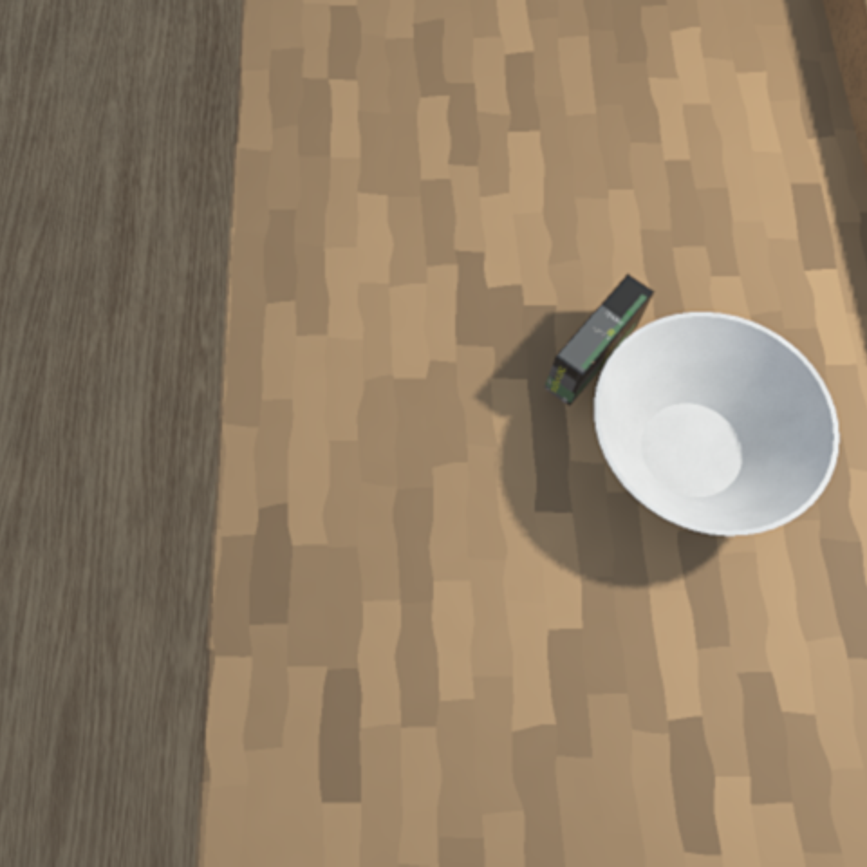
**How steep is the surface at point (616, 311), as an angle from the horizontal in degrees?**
0

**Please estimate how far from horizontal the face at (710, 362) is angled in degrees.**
53

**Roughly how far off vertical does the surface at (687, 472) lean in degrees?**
90

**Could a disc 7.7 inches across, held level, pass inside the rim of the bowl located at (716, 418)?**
no

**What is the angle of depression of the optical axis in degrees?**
68

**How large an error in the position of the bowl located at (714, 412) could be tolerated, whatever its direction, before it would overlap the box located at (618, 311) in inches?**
0.2

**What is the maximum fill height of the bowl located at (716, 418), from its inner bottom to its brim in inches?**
1.4

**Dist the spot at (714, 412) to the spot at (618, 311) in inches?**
2.7

